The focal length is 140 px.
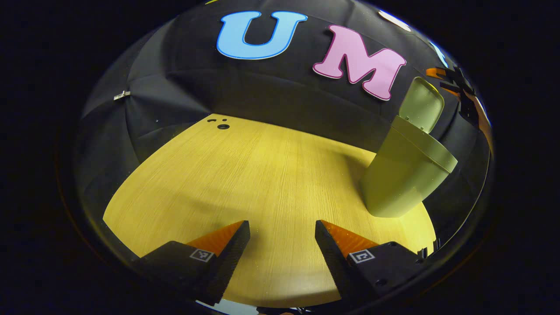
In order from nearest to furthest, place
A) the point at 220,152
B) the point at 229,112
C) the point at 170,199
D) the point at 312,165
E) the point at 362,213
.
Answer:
the point at 170,199 → the point at 362,213 → the point at 220,152 → the point at 312,165 → the point at 229,112

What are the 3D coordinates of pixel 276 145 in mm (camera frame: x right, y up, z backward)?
(-12, 71, -533)

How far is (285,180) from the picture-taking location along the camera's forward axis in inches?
15.02

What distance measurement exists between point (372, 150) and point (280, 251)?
2.270ft

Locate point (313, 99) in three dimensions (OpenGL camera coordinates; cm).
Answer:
(13.6, 29.0, -51.1)

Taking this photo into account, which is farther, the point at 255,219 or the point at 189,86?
the point at 189,86

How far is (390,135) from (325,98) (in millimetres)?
314

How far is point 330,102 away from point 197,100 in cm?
63.1

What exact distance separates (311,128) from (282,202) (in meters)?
0.445

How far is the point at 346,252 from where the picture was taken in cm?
7.5

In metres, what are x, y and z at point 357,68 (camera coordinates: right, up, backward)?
(0.294, 0.401, -0.358)

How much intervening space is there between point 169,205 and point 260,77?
1.878 feet

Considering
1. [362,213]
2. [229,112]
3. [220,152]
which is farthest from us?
[229,112]

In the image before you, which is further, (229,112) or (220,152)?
(229,112)

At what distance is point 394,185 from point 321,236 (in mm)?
267

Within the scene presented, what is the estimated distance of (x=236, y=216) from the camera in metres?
0.255

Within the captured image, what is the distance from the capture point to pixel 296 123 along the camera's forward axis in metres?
0.620

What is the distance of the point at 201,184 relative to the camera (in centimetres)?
29.7

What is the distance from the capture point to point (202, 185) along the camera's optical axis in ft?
0.972

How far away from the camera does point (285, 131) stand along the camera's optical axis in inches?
26.40

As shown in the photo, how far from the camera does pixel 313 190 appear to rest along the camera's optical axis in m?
0.368

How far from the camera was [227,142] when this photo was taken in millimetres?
479
